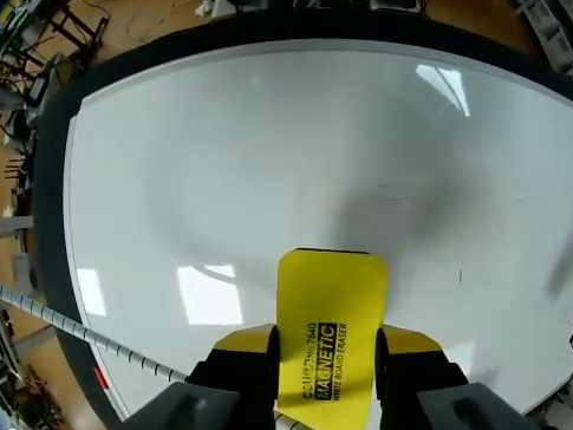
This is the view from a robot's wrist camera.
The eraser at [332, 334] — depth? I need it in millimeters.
It's about 91 millimeters away.
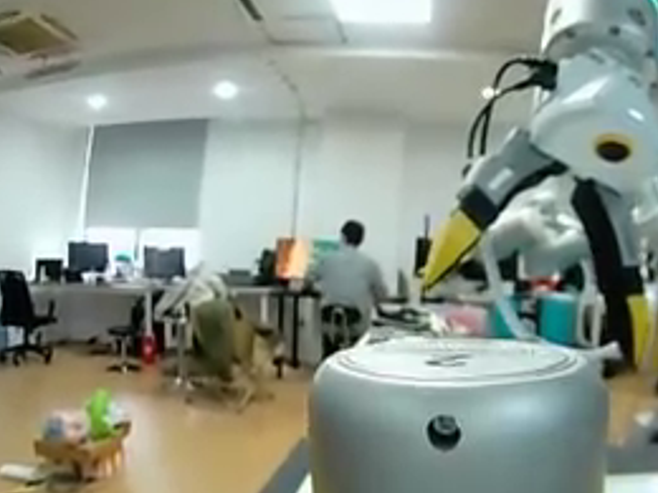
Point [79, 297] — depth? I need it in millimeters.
It's about 5246 millimeters away.
